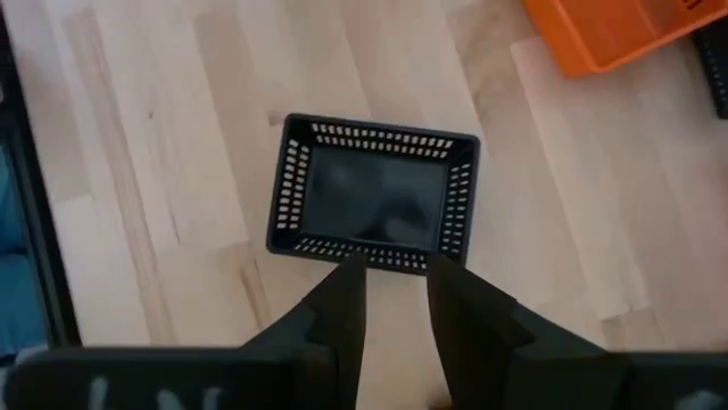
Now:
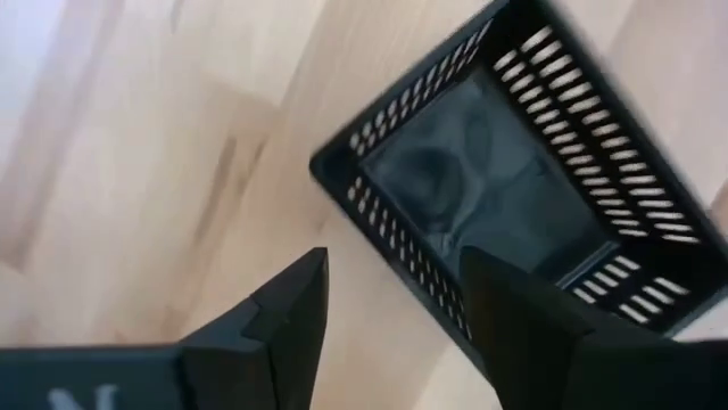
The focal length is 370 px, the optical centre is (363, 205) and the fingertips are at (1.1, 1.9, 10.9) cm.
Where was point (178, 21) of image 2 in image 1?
[179, 238]
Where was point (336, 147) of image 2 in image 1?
[274, 232]
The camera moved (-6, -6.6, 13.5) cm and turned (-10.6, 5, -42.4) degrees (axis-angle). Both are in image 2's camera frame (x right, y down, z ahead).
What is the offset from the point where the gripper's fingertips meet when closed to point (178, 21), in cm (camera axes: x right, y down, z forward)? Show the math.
In image 1: (179, 238)
Lens distortion: small
Corrected for the turn = (179, 238) rotated by (10.6, -5, 42.4) degrees = (186, 19)
Disparity in x = 186 - 178 = 8 px, too small to triangulate
Depth: about 18.8 cm
Right of the camera: about -9.5 cm
Down from the camera: about -9.5 cm
Offset = (right, down, depth) - fingertips = (-9.5, -9.5, 18.8) - (1.1, 1.9, 10.9) = (-10.6, -11.4, 7.9) cm
Would closing now pinch that exact spot? no
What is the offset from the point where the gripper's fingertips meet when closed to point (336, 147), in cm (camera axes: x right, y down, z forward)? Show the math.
In image 1: (274, 232)
Lens distortion: small
Corrected for the turn = (274, 232) rotated by (10.6, -5, 42.4) degrees = (270, 87)
Disparity in x = 270 - 336 = -66 px
Pixels from centre = 270 - 363 = -93 px
Depth = (focal length * move right - pixels from centre * move ahead) / disparity = (370 * (-6) - (-93) * 13.5) / (-66) = (-2220 - (-1255.5)) / (-66) = -964.5 / (-66) = 14.6 cm
Right of the camera = (x - centre x) * depth / focal length = (336 - 363) * 14.6 / 370 = -1.1 cm
Down from the camera = (y - centre y) * depth / focal length = (147 - 205) * 14.6 / 370 = -2.3 cm
Offset = (right, down, depth) - fingertips = (-1.1, -2.3, 14.6) - (1.1, 1.9, 10.9) = (-2.2, -4.2, 3.7) cm
Would closing now pinch that exact spot? no
